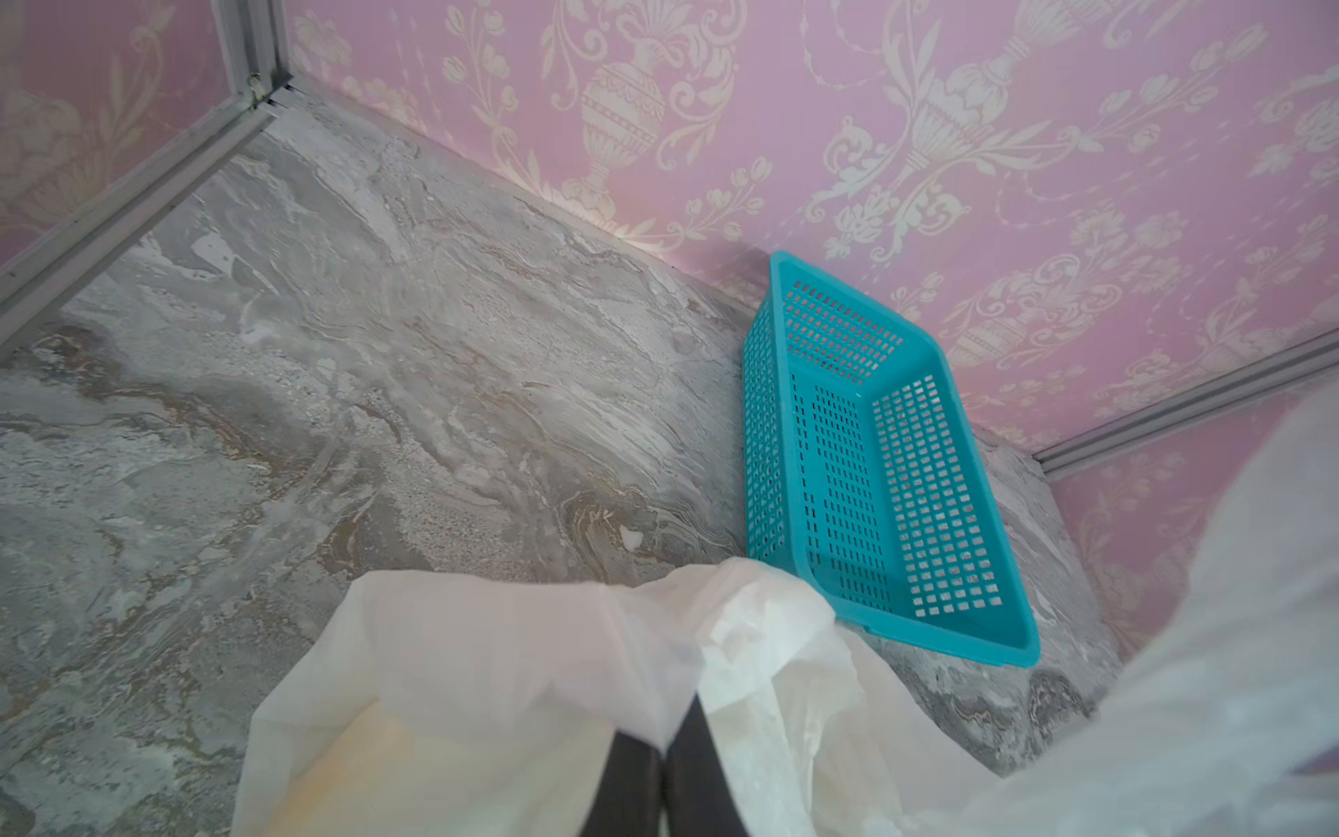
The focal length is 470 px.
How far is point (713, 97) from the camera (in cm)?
45.3
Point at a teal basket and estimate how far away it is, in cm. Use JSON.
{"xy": [872, 503], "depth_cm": 54.0}
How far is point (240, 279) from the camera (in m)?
0.334
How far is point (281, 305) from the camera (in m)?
0.340
